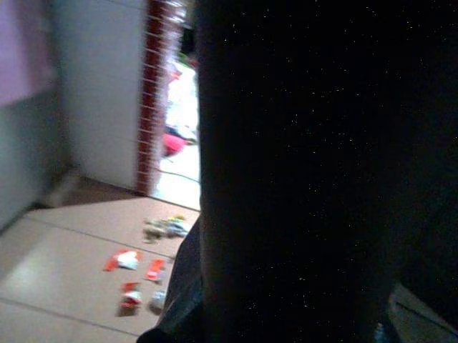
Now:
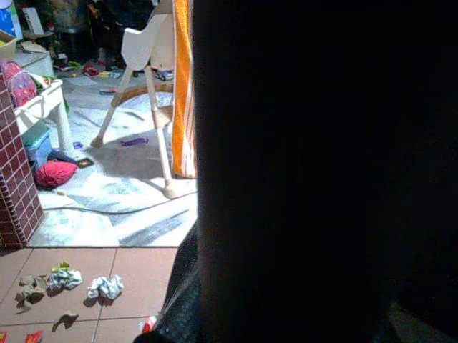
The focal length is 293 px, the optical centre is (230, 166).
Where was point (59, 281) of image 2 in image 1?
[173, 228]
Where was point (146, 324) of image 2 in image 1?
hidden
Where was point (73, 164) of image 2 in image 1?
[182, 140]
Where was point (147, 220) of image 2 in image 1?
hidden
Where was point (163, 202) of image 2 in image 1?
hidden
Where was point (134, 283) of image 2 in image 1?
hidden
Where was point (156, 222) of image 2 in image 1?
hidden
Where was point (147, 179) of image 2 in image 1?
hidden
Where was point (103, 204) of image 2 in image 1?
hidden
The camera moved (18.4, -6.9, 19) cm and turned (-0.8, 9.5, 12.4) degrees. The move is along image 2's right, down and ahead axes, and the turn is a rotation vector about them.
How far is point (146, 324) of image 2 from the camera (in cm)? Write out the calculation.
Same point in image 1: hidden, so can't triangulate
Depth by eye ≈ 83.6 cm
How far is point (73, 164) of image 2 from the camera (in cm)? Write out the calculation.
Same point in image 1: (182, 140)
Lens distortion: small
Without the rotation = (182, 140) rotated by (0.8, -9.5, -12.4) degrees = (125, 151)
Parallax in x = 125 - 73 = 52 px
Pixels from centre = 125 - 230 = -105 px
Depth = (focal length × move right - pixels from centre × move ahead) / parallax = (293 × 18.4 - (-105) × 19) / 52 = (5391.2 - (-1995)) / 52 = 7386.2 / 52 = 142.0 cm
